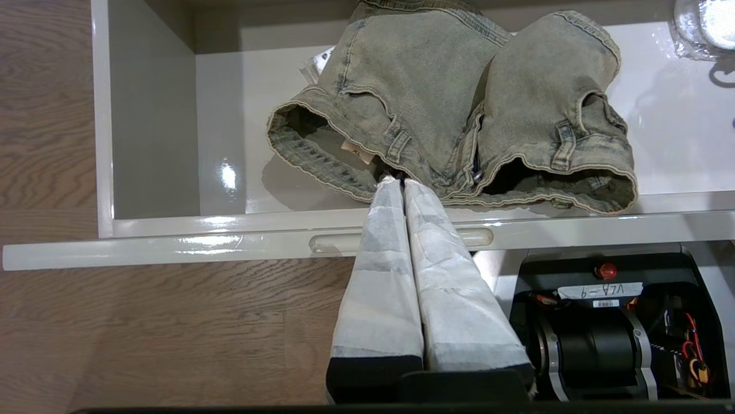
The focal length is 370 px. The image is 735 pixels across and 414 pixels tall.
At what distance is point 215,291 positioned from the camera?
0.776 meters

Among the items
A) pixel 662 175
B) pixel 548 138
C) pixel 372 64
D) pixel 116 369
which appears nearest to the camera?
pixel 548 138

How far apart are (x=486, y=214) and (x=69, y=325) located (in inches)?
35.70

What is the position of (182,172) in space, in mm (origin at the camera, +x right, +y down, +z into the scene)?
(-207, -40, 401)

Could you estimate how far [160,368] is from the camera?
2.501 feet

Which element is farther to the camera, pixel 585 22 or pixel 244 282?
pixel 244 282

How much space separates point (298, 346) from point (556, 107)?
688 mm

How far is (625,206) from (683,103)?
28.9 centimetres

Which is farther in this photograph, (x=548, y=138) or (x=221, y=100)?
(x=221, y=100)

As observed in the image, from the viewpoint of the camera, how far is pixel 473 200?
10.82 inches

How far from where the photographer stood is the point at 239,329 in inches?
30.59

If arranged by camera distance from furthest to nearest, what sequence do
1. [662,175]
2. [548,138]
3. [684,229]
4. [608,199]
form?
1. [662,175]
2. [548,138]
3. [608,199]
4. [684,229]

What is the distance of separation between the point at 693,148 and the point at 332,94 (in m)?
0.417

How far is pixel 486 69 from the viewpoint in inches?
15.58

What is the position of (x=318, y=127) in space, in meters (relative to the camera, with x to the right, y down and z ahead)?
(-0.050, -0.075, 0.344)

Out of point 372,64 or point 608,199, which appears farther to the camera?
point 372,64

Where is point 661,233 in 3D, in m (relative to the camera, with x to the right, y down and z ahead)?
(0.180, 0.015, 0.230)

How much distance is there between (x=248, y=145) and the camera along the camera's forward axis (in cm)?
43.8

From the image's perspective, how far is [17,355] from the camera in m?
0.765

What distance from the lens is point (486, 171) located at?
11.53 inches

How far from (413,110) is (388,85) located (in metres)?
0.037

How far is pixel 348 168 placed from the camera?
0.328 metres

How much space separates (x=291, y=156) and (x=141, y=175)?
0.469ft
